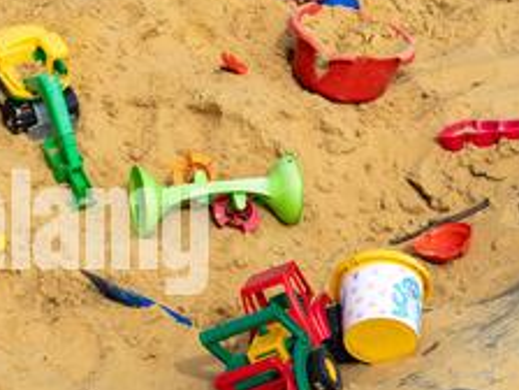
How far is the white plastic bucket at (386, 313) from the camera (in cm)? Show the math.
Opposite edges: (379, 249), (379, 364)
Real size ≈ 28.1 cm
Size in the image = 364 − 249 = 115 px
Focal length ≈ 1240 px
Depth = focal length × real size ÷ size in the image = 1240 × 28.1 ÷ 115 = 303.0 cm
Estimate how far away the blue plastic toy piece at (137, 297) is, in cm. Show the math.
Opposite edges: (82, 274), (194, 324)
Real size ≈ 34.7 cm
Size in the image = √((194 − 82)² + (324 − 274)²) = 123 px
Depth = focal length × real size ÷ size in the image = 1240 × 34.7 ÷ 123 = 349.8 cm
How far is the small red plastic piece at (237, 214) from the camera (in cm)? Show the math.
Opposite edges: (210, 213), (260, 214)
Real size ≈ 15.5 cm
Size in the image = √((260 − 210)² + (214 − 213)²) = 50 px
Depth = focal length × real size ÷ size in the image = 1240 × 15.5 ÷ 50 = 384.4 cm
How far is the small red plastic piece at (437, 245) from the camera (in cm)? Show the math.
Opposite edges: (410, 252), (472, 227)
Real size ≈ 19.9 cm
Size in the image = √((472 − 410)² + (252 − 227)²) = 67 px
Depth = focal length × real size ÷ size in the image = 1240 × 19.9 ÷ 67 = 368.3 cm
